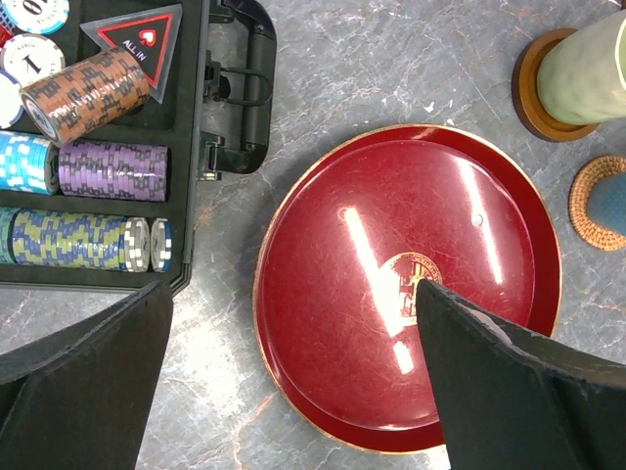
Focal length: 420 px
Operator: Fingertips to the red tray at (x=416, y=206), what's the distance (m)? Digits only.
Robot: 0.28
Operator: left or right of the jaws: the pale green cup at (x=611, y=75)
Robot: right
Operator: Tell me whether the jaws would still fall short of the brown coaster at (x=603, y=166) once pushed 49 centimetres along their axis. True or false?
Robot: false
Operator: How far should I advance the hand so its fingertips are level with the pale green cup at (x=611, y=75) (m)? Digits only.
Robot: 0.22
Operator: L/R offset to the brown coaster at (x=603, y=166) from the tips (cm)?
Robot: 32 right
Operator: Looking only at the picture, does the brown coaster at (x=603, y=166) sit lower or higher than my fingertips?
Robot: higher
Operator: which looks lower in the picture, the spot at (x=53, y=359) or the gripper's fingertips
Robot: the spot at (x=53, y=359)
